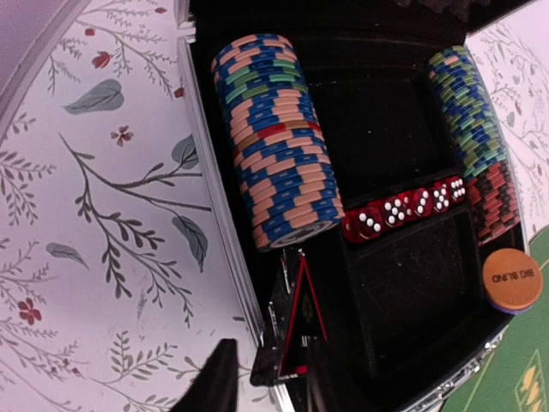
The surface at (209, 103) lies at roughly 11.3 centimeters from the camera.
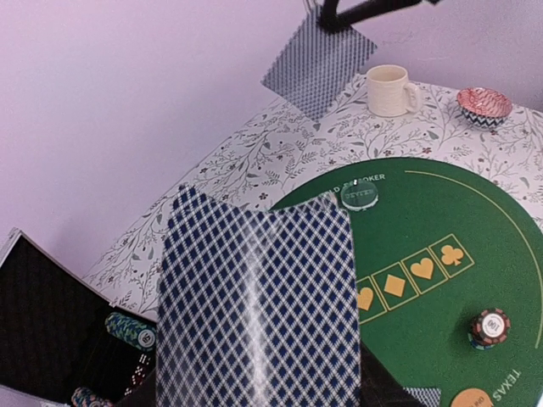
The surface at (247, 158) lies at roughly 61.8 centimeters from the camera.
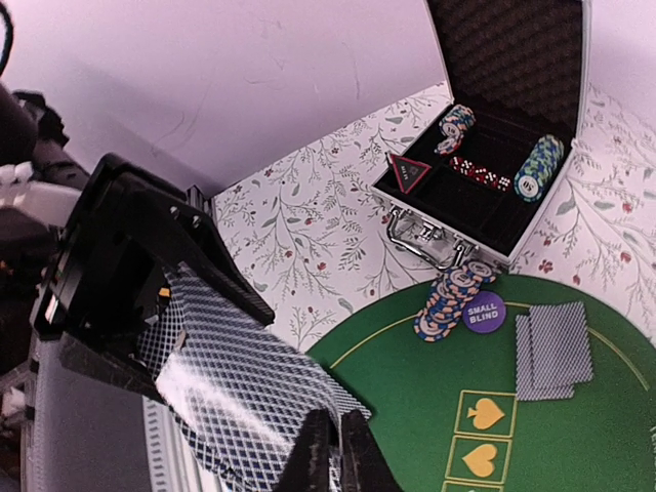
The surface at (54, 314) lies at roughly 12.9 centimeters from the camera.
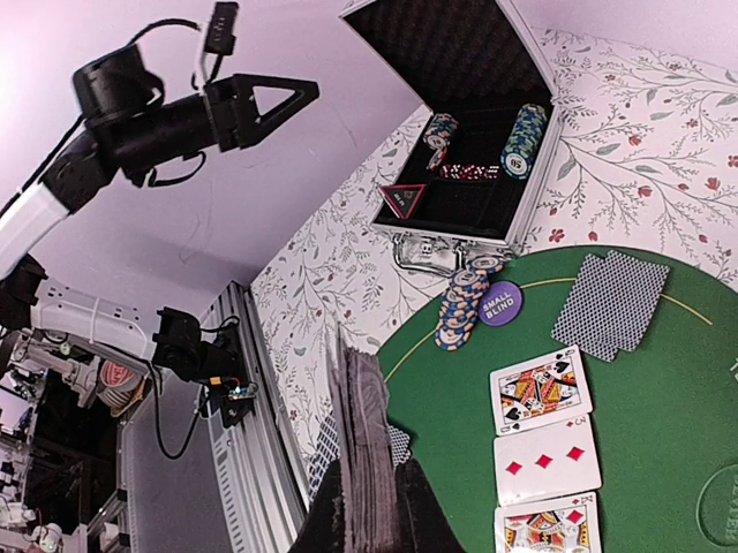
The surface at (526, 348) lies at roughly 32.8 centimeters from the camera.
